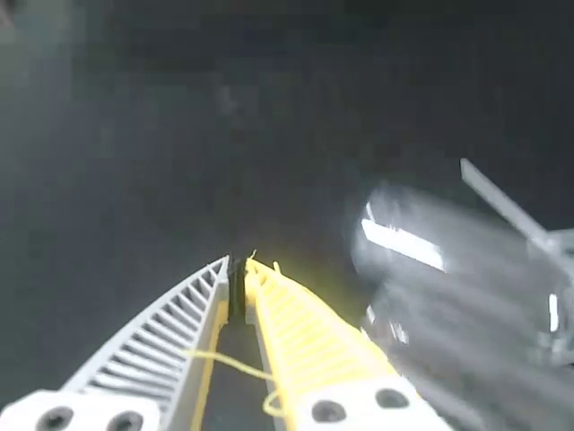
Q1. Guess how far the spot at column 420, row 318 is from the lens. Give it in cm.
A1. 20.1 cm from the camera.

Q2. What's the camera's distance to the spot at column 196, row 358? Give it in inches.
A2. It's roughly 3.7 in from the lens.

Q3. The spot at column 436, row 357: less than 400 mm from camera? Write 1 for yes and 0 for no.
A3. 1

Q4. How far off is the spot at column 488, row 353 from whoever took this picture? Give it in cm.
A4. 18.2 cm, roughly.

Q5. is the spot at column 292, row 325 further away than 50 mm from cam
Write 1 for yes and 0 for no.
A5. 1

